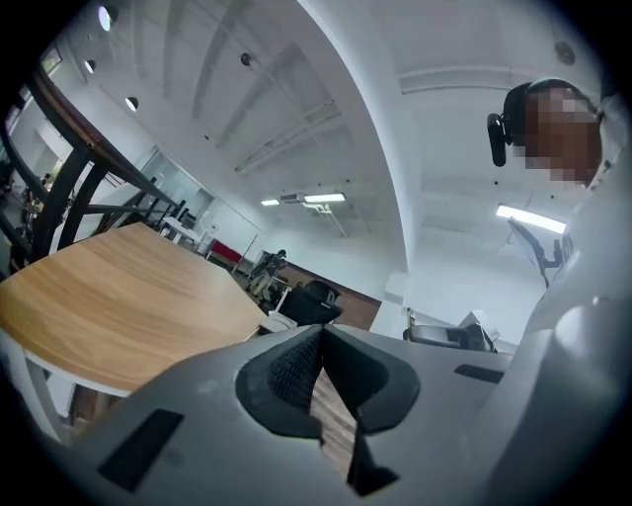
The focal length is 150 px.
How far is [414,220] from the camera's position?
7.452ft

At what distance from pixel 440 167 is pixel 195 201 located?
7797mm

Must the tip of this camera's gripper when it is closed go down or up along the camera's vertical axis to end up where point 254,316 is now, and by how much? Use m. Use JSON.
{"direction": "down", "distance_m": 0.243}

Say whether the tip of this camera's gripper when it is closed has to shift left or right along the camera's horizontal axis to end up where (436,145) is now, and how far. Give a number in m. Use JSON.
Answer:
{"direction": "right", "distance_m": 1.693}

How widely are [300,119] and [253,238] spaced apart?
15.551 ft

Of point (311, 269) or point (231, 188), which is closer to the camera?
point (311, 269)

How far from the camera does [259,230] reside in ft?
19.920

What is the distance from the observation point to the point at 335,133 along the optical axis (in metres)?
2.269

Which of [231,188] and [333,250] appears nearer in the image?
[333,250]

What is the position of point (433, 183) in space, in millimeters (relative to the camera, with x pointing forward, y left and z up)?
(2063, -1950, 1183)

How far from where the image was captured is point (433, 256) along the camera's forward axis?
8.881ft

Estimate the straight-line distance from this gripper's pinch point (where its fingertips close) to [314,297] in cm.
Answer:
101.3

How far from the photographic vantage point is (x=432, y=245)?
2.816 metres

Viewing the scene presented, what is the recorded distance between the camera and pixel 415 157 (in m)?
1.739

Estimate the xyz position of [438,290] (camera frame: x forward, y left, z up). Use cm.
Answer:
(237.5, -229.7, -72.2)

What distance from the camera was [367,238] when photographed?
3.935 meters

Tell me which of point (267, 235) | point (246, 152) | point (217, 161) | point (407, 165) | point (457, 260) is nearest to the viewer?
point (407, 165)

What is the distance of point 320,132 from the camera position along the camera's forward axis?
2350 mm

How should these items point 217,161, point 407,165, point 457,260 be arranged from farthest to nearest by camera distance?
1. point 217,161
2. point 457,260
3. point 407,165

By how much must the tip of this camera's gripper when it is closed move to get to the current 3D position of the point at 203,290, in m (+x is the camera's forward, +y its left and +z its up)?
(0.443, 0.512, -0.112)

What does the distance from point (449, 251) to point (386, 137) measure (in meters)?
2.817

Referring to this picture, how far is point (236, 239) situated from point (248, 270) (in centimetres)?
129.8

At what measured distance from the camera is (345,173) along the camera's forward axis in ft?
9.925

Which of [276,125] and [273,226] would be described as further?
[273,226]

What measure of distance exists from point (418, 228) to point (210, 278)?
3318 mm

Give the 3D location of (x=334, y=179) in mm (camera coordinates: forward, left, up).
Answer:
(3354, -367, 1744)

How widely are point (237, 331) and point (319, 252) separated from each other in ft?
13.489
